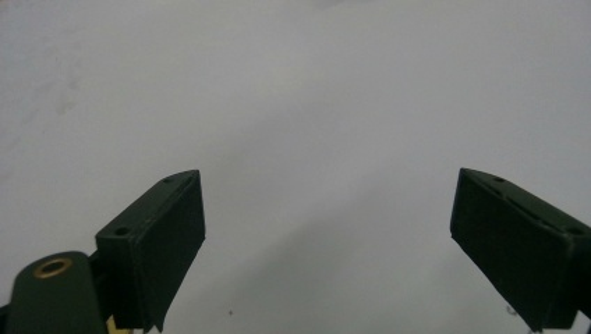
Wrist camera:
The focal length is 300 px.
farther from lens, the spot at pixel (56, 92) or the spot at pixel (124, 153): the spot at pixel (56, 92)
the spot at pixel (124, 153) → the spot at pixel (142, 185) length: 28 mm
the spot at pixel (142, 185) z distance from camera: 168 mm
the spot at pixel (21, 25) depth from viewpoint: 259 mm
